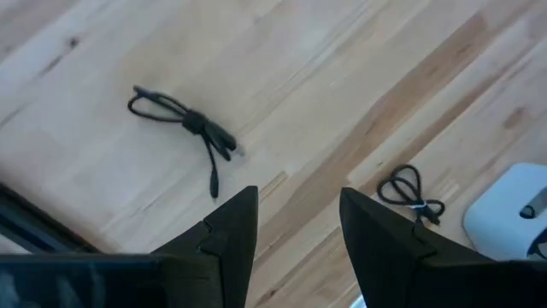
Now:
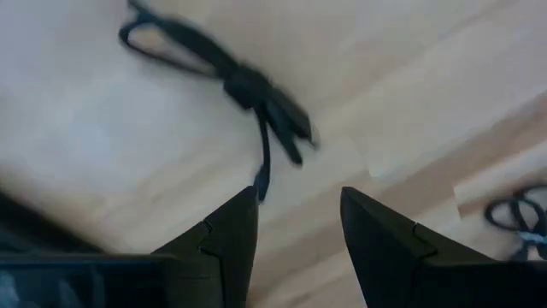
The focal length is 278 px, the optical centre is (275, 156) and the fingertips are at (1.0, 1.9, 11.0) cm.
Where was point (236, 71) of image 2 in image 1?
[186, 114]
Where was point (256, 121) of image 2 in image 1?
[203, 143]
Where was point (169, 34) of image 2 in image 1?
[153, 101]
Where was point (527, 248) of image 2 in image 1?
[420, 218]
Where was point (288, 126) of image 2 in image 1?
[223, 143]
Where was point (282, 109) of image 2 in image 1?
[217, 133]
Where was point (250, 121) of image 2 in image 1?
[199, 143]
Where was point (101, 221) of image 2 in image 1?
[110, 231]
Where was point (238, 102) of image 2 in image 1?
[190, 132]
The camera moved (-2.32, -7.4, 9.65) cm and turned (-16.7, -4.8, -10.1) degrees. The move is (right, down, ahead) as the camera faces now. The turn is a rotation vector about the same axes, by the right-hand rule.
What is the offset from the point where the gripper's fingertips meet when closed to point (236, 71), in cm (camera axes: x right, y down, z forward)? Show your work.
Match in image 1: (186, 114)
Lens distortion: small
Without the rotation = (186, 114) rotated by (16.7, 4.8, 10.1) degrees = (220, 12)
Parallax in y = 12 - 71 = -59 px
Pixels from centre = 12 - 156 = -144 px
Depth = (focal length × move down - pixels from centre × move ahead) / parallax = (278 × (-7.4) - (-144) × 9.65) / (-59) = (-2057.2 - (-1389.6)) / (-59) = -667.6 / (-59) = 11.3 cm
Right of the camera = (x - centre x) × depth / focal length = (236 - 275) × 11.3 / 278 = -1.6 cm
Down from the camera = (y - centre y) × depth / focal length = (71 - 156) × 11.3 / 278 = -3.5 cm
Offset = (right, down, depth) - fingertips = (-1.6, -3.5, 11.3) - (1.0, 1.9, 11.0) = (-2.6, -5.4, 0.3) cm
Would the fingertips close on that exact spot? no
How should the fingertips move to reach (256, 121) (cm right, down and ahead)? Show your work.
Match in image 1: (203, 143)
Lens distortion: small
Without the rotation = (203, 143) rotated by (16.7, 4.8, 10.1) degrees = (235, 48)
Parallax in y = 48 - 121 = -73 px
Pixels from centre = 48 - 156 = -108 px
Depth = (focal length × move down - pixels from centre × move ahead) / parallax = (278 × (-7.4) - (-108) × 9.65) / (-73) = (-2057.2 - (-1042.2)) / (-73) = -1015 / (-73) = 13.9 cm
Right of the camera = (x - centre x) × depth / focal length = (256 - 275) × 13.9 / 278 = -1.0 cm
Down from the camera = (y - centre y) × depth / focal length = (121 - 156) × 13.9 / 278 = -1.8 cm
Offset = (right, down, depth) - fingertips = (-1.0, -1.8, 13.9) - (1.0, 1.9, 11.0) = (-2.0, -3.7, 2.9) cm
Would the fingertips close on that exact spot? no
